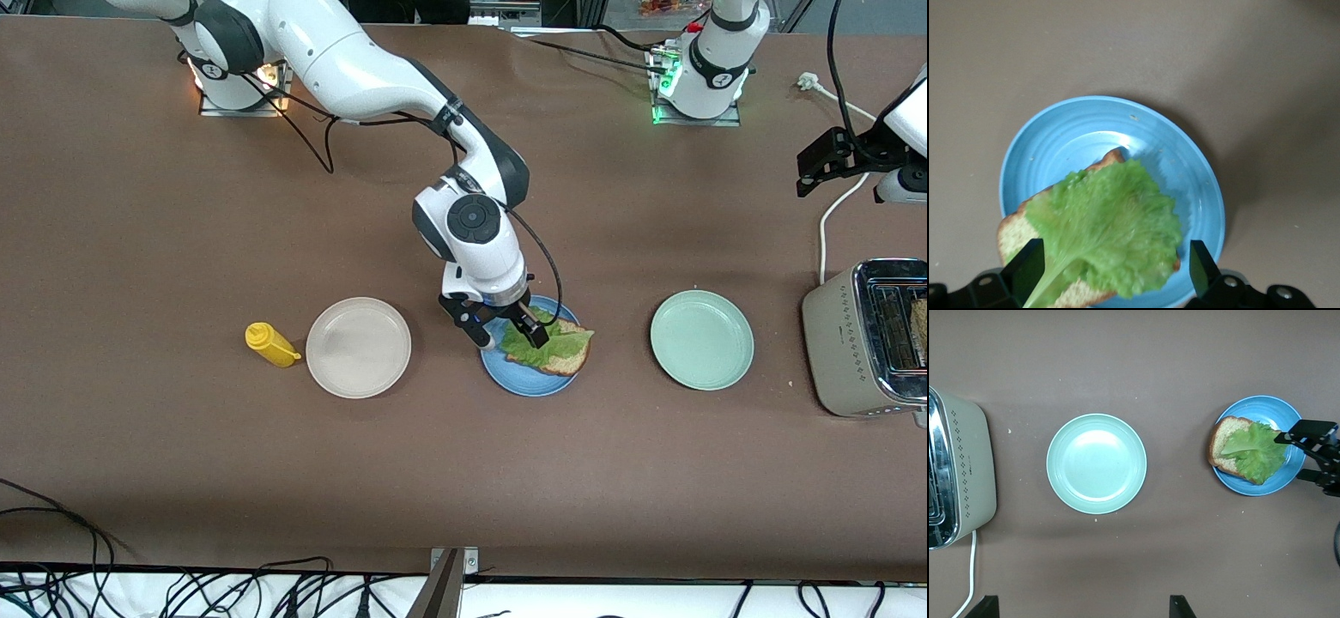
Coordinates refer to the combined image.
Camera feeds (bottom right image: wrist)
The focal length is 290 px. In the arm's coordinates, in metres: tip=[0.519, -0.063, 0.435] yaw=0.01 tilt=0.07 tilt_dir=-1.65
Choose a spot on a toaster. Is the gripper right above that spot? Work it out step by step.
Toaster: at (966, 458)
Spot straight below the gripper: (1100, 489)
Gap right in the image ≈ -0.208 m
Gap up in the image ≈ 0.072 m
Image right, in the arm's axes = (cos(yaw), sin(yaw)) = (cos(0.01), sin(0.01)) = (1.000, 0.010)
Image up, in the arm's axes = (-sin(yaw), cos(yaw)) = (-0.010, 1.000)
Move = gap right × image right + gap up × image up = -0.208 × (1.000, 0.010) + 0.072 × (-0.010, 1.000) = (-0.209, 0.070) m
Target = tip + move = (0.519, -0.063) + (-0.209, 0.070) = (0.310, 0.007) m
Distance to move = √((-0.209)² + 0.070²) = 0.220 m
Lined up (within 0.02 m)? 0.220 ≥ 0.02, so no
